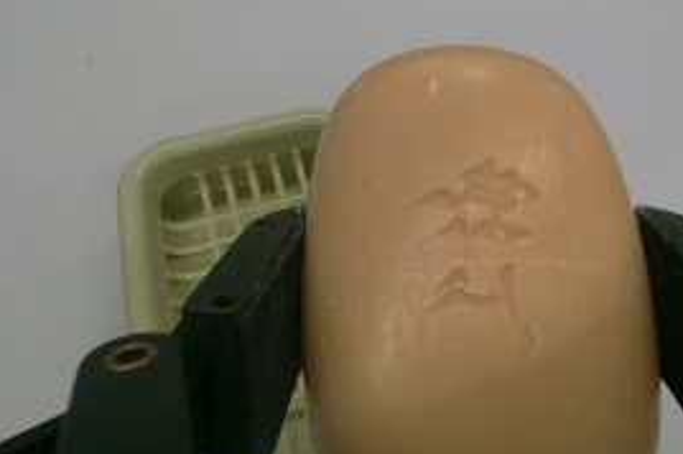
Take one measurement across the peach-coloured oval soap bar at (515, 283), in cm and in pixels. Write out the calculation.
Actual size ≈ 5.1 cm
Edges: (307, 283), (646, 283)
Size in the image = 646 - 307 = 339 px
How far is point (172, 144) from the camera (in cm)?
18.8
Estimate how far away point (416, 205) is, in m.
0.08
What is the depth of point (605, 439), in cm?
7.3
